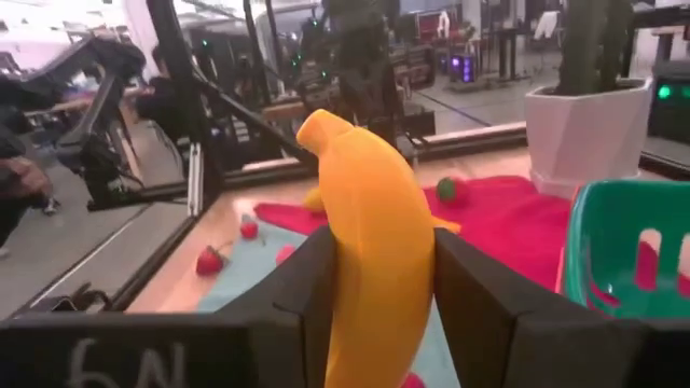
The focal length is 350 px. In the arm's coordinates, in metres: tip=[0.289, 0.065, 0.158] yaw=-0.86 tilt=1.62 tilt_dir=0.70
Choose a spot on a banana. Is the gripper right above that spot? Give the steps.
Banana: pixel (372, 243)
Going straight down, the gripper lands at: (377, 251)
Offset right in the image ~ -0.002 m
Offset up in the image ~ -0.014 m (as if seen from straight overhead; perspective puts the point's pixel above the landing spot)
Image right, in the arm's axes = (cos(yaw), sin(yaw)) = (cos(-0.86), sin(-0.86)) = (0.652, -0.758)
Image up, in the arm's axes = (-sin(yaw), cos(yaw)) = (0.758, 0.652)
Move = offset right * image right + offset up * image up = -0.002 * (0.652, -0.758) + (-0.014) * (0.758, 0.652) = (-0.012, -0.008) m
Target = tip + move = (0.289, 0.065) + (-0.012, -0.008) = (0.277, 0.057) m
Distance to move = sqrt((-0.012)**2 + (-0.008)**2) = 0.014 m
Lined up (within 0.02 m)? 0.014 < 0.02, so yes
